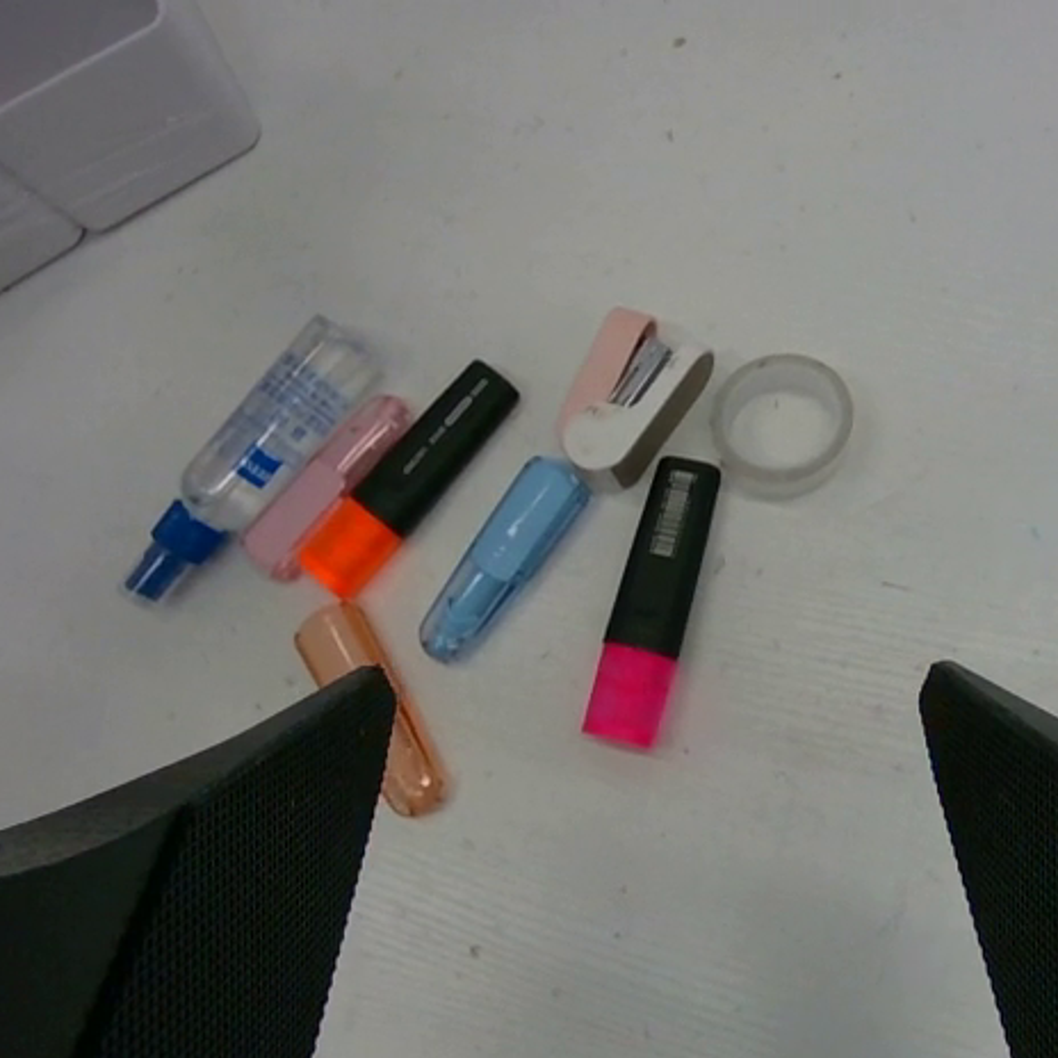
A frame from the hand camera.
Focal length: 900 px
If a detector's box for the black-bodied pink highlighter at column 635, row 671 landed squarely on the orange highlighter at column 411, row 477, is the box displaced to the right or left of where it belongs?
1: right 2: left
2
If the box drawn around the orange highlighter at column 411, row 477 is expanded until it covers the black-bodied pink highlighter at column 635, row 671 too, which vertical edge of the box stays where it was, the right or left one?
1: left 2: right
1
